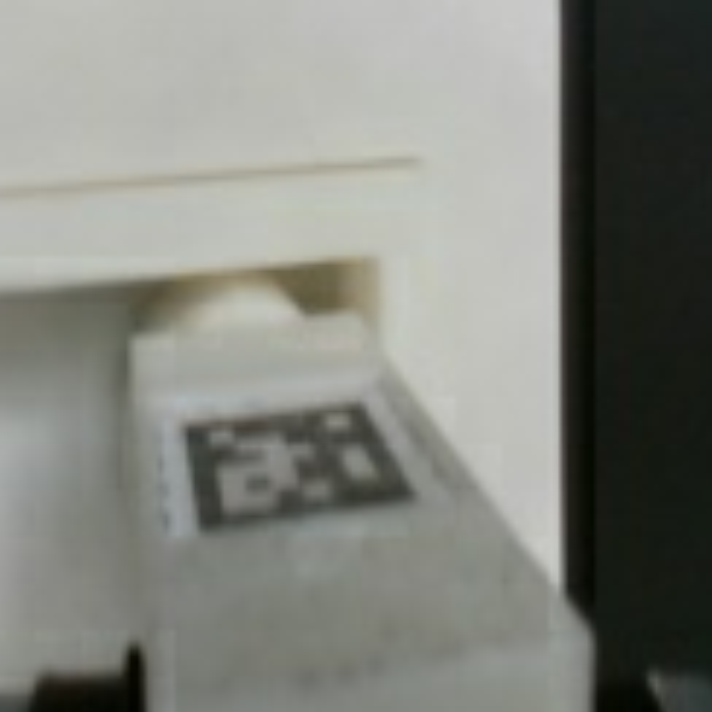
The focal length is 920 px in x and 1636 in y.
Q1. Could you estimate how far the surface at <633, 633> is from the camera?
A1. 17.3 centimeters.

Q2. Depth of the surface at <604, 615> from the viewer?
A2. 17.1 centimeters.

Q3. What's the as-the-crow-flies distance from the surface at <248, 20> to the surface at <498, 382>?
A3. 4.4 centimeters.

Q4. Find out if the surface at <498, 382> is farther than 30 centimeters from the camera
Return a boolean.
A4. False

